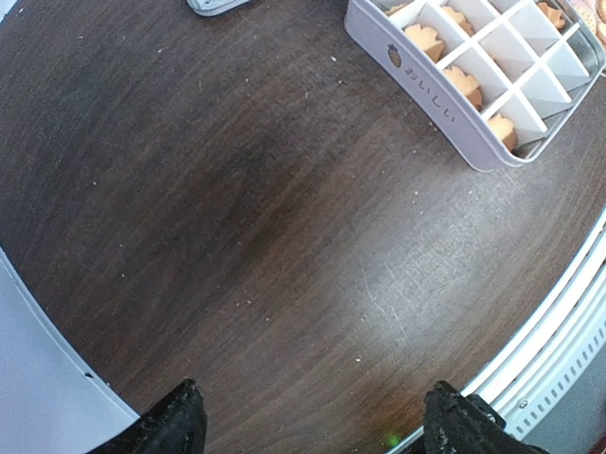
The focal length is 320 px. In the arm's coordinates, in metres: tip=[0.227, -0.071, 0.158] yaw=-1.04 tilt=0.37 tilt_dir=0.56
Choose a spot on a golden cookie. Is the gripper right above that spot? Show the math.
Golden cookie: at (423, 37)
Going straight down, the gripper lands at: (316, 295)
Offset right in the image ~ 0.079 m
Offset up in the image ~ 0.196 m
Image right, in the arm's axes = (cos(yaw), sin(yaw)) = (cos(-1.04), sin(-1.04)) = (0.506, -0.862)
Image up, in the arm's axes = (-sin(yaw), cos(yaw)) = (0.862, 0.506)
Move = offset right * image right + offset up * image up = 0.079 * (0.506, -0.862) + 0.196 * (0.862, 0.506) = (0.209, 0.031) m
Goal = tip + move = (0.227, -0.071) + (0.209, 0.031) = (0.436, -0.040) m
Length of the move = sqrt(0.209**2 + 0.031**2) = 0.211 m
Lined up (within 0.02 m)? 0.211 >= 0.02, so no
